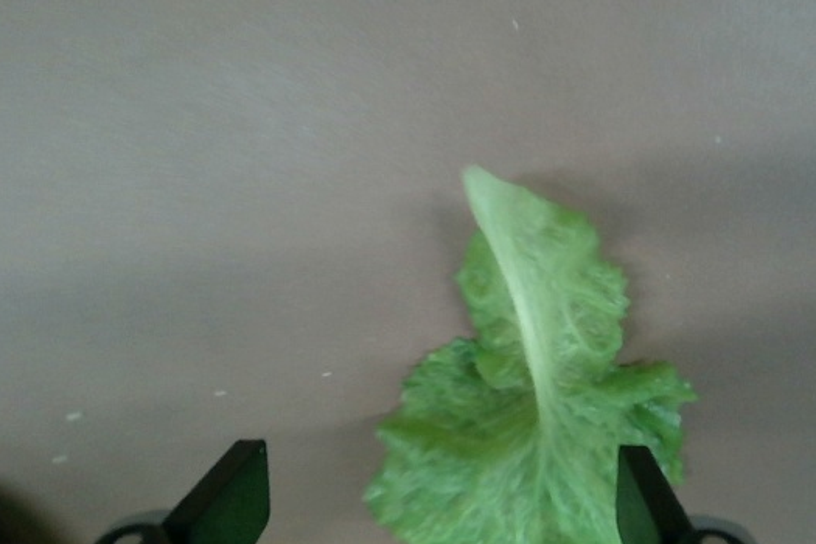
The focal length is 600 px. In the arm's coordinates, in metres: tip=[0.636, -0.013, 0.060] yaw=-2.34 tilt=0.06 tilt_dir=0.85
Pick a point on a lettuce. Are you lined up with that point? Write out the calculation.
Lettuce: at (509, 426)
Where the gripper would land: (465, 384)
Error right in the picture ≈ 0.016 m
Error up in the picture ≈ -0.012 m
Picture right, in the arm's axes = (cos(yaw), sin(yaw)) = (cos(-2.34), sin(-2.34)) = (-0.696, -0.718)
Picture up, in the arm's axes = (-sin(yaw), cos(yaw)) = (0.718, -0.696)
Move = error right * picture right + error up * picture up = 0.016 * (-0.696, -0.718) + (-0.012) * (0.718, -0.696) = (-0.020, -0.003) m
Target = tip + move = (0.636, -0.013) + (-0.020, -0.003) = (0.616, -0.016) m
Length of the move = sqrt((-0.020)^2 + (-0.003)^2) = 0.02022 m
Lined up (within 0.02 m)? 0.02022 >= 0.02, so no
